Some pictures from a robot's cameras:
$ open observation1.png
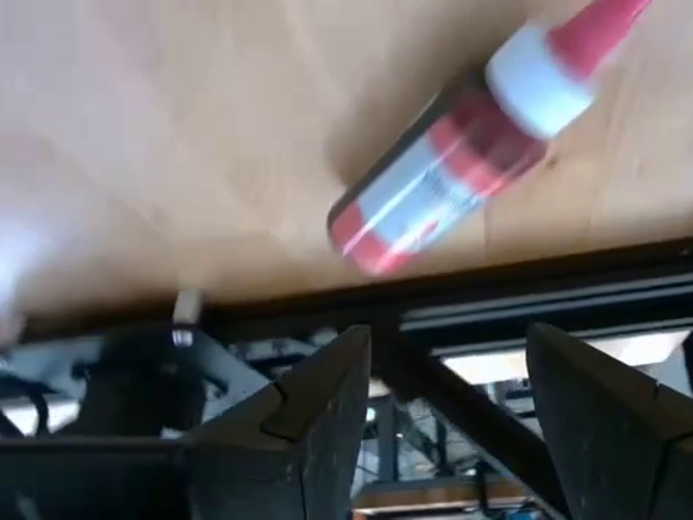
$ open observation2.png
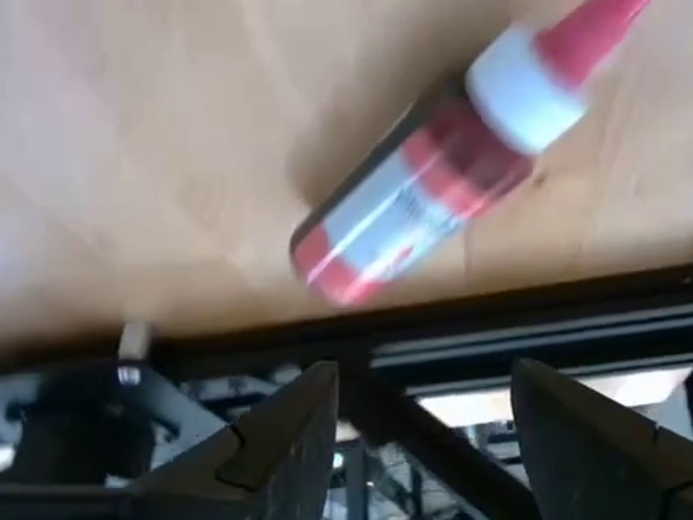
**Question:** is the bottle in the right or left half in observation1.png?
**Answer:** right

